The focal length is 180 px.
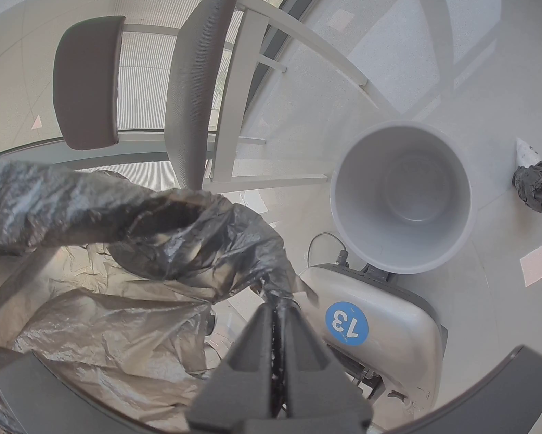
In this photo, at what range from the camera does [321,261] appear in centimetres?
65.3

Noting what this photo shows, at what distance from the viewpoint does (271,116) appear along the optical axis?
0.71m

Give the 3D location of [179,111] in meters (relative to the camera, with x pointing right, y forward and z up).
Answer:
(-0.165, 0.266, 0.186)

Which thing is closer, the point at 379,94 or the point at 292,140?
the point at 379,94

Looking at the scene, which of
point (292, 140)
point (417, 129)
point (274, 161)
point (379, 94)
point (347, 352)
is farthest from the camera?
point (274, 161)

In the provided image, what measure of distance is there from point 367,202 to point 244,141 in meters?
0.57

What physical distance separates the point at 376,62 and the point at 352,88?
0.355 ft

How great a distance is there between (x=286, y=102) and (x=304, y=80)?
0.368ft

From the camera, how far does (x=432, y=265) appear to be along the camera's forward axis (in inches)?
7.32

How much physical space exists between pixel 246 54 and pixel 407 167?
425 millimetres

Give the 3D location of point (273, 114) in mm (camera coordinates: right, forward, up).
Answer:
(8, 701, 443)

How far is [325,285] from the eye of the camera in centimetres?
35.8

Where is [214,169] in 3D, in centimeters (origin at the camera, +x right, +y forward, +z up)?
(-10.7, 32.0, 8.9)

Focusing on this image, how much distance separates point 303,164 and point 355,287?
468mm

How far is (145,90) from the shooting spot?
56.5 centimetres

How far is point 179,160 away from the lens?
11.96 inches

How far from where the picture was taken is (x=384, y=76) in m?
0.34

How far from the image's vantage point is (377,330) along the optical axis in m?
0.26

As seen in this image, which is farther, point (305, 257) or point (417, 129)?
point (305, 257)

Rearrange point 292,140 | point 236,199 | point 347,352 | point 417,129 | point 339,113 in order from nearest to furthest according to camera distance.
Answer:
point 417,129 < point 347,352 < point 339,113 < point 292,140 < point 236,199

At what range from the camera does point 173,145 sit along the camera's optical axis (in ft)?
1.13

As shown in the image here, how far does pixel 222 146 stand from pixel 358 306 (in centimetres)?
38.5

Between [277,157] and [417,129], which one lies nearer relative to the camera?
[417,129]
